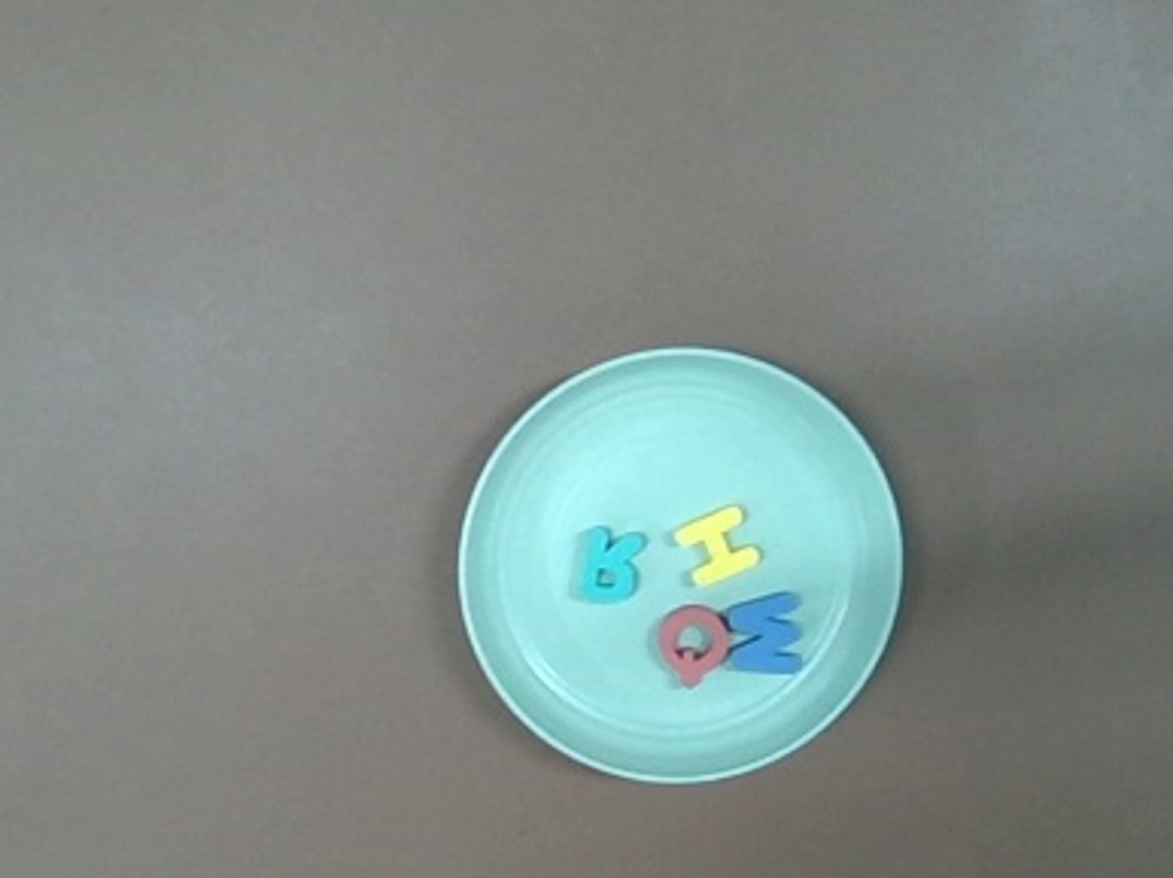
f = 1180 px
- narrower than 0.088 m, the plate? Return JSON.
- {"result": false}
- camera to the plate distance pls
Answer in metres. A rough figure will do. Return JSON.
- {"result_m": 0.55}
